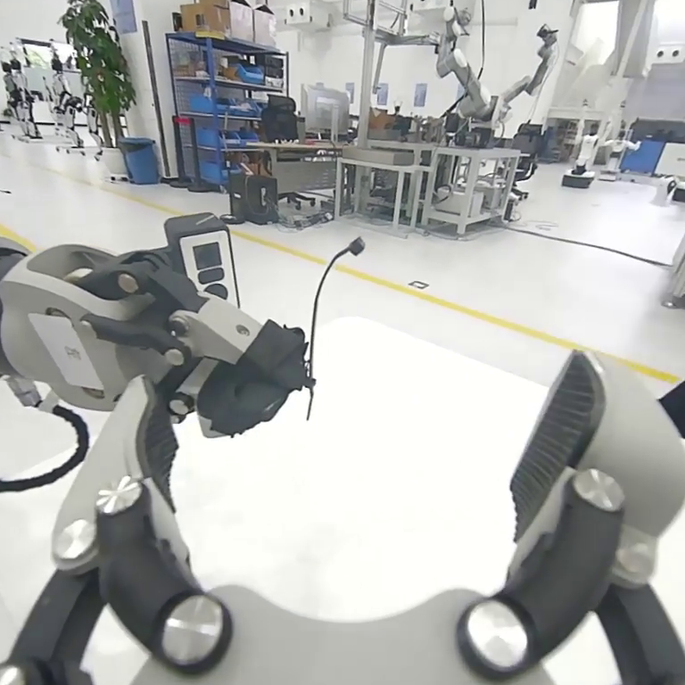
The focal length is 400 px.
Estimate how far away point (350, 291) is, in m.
2.655
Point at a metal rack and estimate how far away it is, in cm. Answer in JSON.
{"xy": [209, 136], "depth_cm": 469.7}
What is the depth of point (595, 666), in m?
0.284
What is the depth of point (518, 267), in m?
3.310
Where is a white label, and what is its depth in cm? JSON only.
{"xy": [58, 336], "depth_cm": 16.6}
